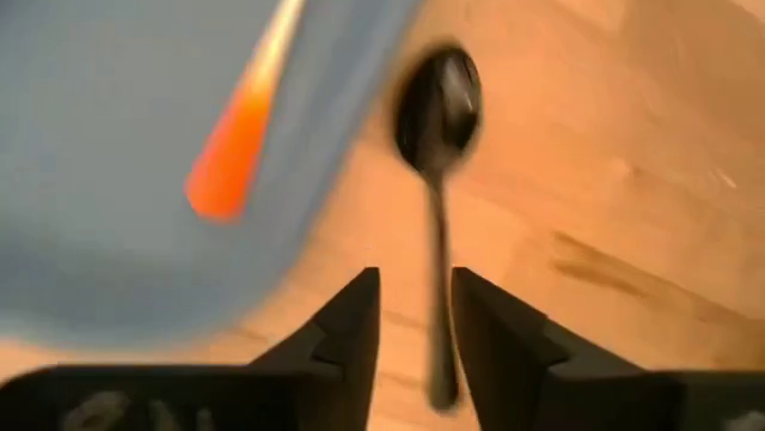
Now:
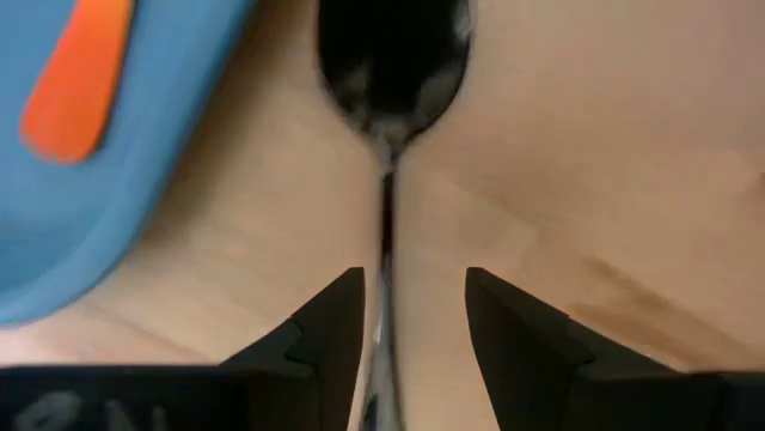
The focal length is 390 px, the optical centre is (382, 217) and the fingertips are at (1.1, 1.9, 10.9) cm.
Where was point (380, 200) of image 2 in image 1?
[433, 214]
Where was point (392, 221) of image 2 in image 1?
[444, 228]
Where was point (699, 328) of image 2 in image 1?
[621, 266]
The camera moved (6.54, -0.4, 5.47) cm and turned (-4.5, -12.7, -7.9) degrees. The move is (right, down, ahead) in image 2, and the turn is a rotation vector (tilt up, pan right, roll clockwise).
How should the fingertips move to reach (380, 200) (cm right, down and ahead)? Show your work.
Same point in image 1: (433, 214)
Lens distortion: small
Corrected for the turn = (433, 214) rotated by (4.5, 12.7, 7.9) degrees = (527, 196)
Disparity in x = 527 − 380 = 147 px
Pixels from centre = 527 − 382 = 145 px
Depth = (focal length × move right − pixels from centre × move ahead) / disparity = (390 × 6.54 − 145 × 5.47) / 147 = (2550.6 − 793.15) / 147 = 1757.45 / 147 = 12.0 cm
Right of the camera = (x − centre x) × depth / focal length = (380 − 382) × 12.0 / 390 = -0.1 cm
Down from the camera = (y − centre y) × depth / focal length = (200 − 217) × 12.0 / 390 = -0.5 cm
Offset = (right, down, depth) − fingertips = (-0.1, -0.5, 12.0) − (1.1, 1.9, 10.9) = (-1.2, -2.4, 1.1) cm
Is that point where the fingertips would close? no
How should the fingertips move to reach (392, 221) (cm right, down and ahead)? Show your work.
Same point in image 1: (444, 228)
Lens distortion: small
Corrected for the turn = (444, 228) rotated by (4.5, 12.7, 7.9) degrees = (537, 212)
Disparity in x = 537 − 392 = 145 px
Pixels from centre = 537 − 382 = 155 px
Depth = (focal length × move right − pixels from centre × move ahead) / disparity = (390 × 6.54 − 155 × 5.47) / 145 = (2550.6 − 847.85) / 145 = 1702.75 / 145 = 11.7 cm
Right of the camera = (x − centre x) × depth / focal length = (392 − 382) × 11.7 / 390 = 0.3 cm
Down from the camera = (y − centre y) × depth / focal length = (221 − 217) × 11.7 / 390 = 0.1 cm
Offset = (right, down, depth) − fingertips = (0.3, 0.1, 11.7) − (1.1, 1.9, 10.9) = (-0.8, -1.8, 0.8) cm
Is that point where the fingertips would close? maybe
